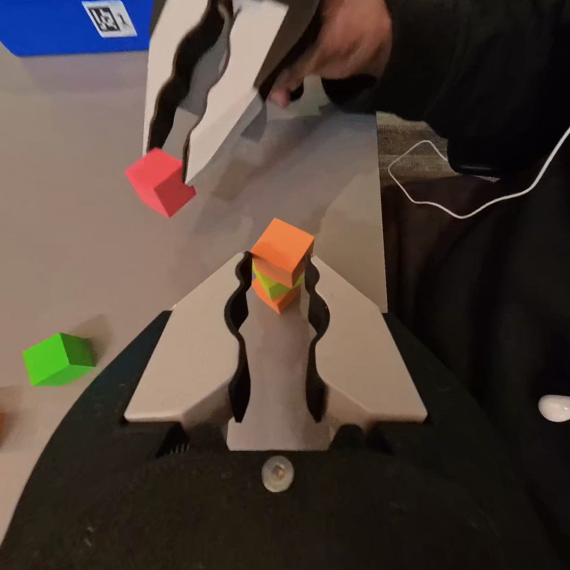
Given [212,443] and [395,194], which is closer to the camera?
[212,443]

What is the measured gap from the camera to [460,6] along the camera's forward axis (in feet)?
0.683

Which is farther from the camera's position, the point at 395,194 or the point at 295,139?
the point at 395,194

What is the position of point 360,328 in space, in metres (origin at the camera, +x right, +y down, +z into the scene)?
(0.024, 0.014, 0.088)

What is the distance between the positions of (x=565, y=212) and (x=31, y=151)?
1.485ft

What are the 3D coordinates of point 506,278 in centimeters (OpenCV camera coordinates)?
(15.3, -0.4, 19.4)

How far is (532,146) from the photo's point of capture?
0.900ft

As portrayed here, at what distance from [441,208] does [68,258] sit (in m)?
0.364

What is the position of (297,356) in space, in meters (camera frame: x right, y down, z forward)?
(0.009, 0.052, 0.203)

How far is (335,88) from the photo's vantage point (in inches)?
10.21

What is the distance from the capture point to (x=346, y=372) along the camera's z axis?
74 millimetres

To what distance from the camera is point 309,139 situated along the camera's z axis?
0.891 feet

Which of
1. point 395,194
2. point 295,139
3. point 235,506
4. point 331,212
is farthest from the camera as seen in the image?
point 395,194

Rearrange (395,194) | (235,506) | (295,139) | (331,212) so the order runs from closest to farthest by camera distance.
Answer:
(235,506), (331,212), (295,139), (395,194)

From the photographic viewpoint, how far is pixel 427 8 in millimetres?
205

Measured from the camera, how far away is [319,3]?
139 mm

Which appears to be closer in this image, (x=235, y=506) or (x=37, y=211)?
(x=235, y=506)

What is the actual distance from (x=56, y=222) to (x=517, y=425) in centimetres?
37.8

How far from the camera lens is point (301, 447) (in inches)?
7.21

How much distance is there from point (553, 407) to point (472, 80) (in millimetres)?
250

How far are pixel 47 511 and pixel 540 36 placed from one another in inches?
14.80

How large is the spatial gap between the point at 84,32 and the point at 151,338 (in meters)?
0.403

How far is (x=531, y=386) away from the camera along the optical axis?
0.542 ft
